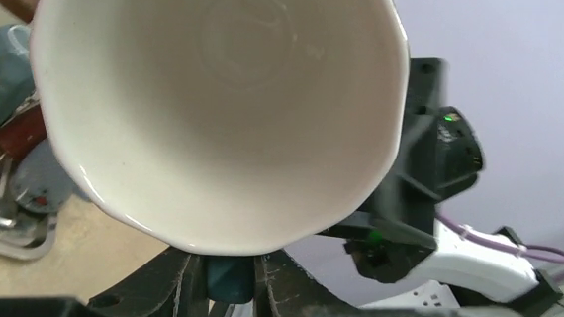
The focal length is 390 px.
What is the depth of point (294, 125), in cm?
11.1
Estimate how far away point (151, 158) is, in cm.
10.4
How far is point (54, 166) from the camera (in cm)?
41.7
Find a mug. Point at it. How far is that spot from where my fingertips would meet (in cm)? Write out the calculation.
Where the fingertips would meet: at (232, 224), depth ~ 14.8 cm
Mug: at (220, 60), depth ~ 11.3 cm
Forward = object depth - fingertip depth = 11.3 - 14.8 = -3.5 cm
Right of the fingertips ~ -0.2 cm
Down from the fingertips ~ -5.4 cm
Straight-line distance = sqrt(forward**2 + right**2 + down**2) = sqrt((-3.5)**2 + (-0.2)**2 + (-5.4)**2) = 6.4 cm
